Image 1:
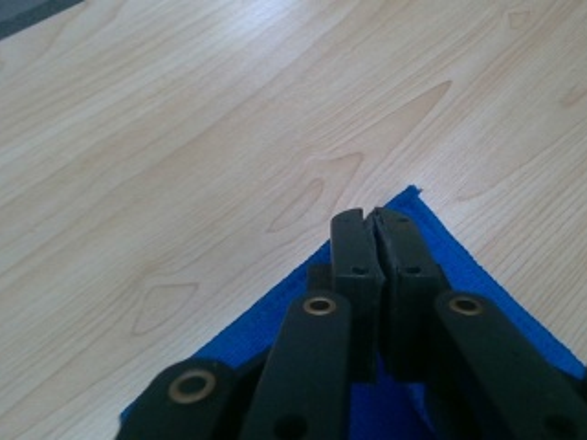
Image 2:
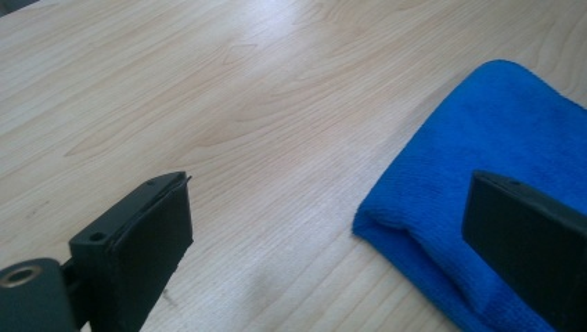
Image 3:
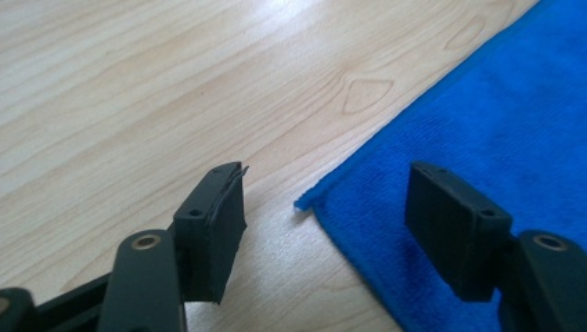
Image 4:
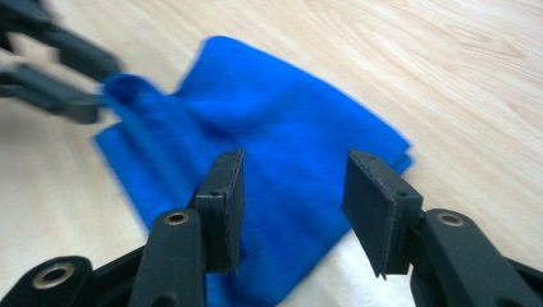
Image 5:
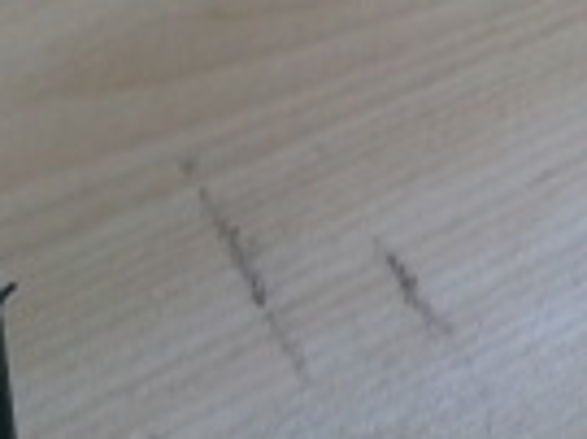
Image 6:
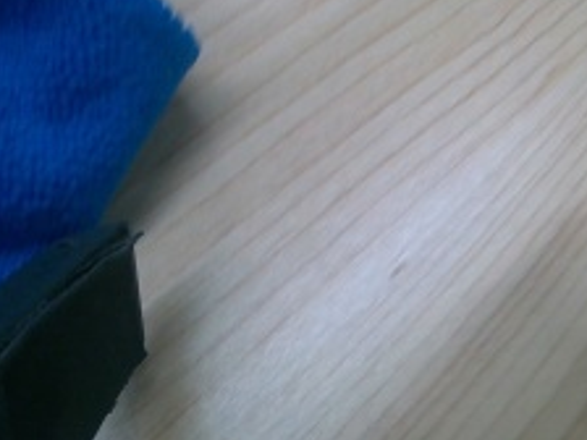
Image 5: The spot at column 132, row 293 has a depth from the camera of 5.9 inches.
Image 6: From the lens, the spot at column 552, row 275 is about 4.3 inches away.
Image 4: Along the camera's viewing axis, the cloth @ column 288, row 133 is 6.6 inches out.
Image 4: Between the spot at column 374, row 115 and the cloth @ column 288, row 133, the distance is 2.0 inches.
